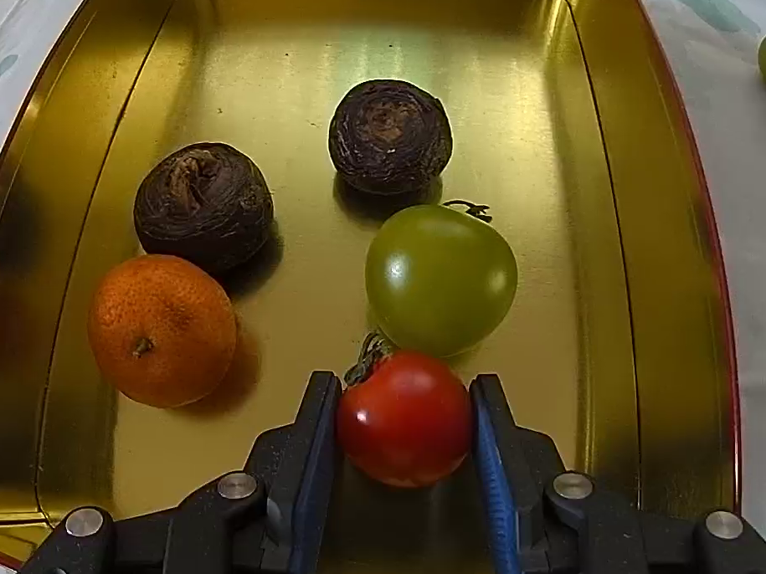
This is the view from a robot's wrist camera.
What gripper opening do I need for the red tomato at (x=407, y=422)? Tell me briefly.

Best guess: 29 millimeters.

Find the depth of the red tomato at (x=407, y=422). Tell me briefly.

Estimated at 102 millimeters.

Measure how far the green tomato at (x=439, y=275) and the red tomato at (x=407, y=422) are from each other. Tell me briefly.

About 34 millimeters.

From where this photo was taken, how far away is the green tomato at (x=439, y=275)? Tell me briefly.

About 116 millimeters from the camera.

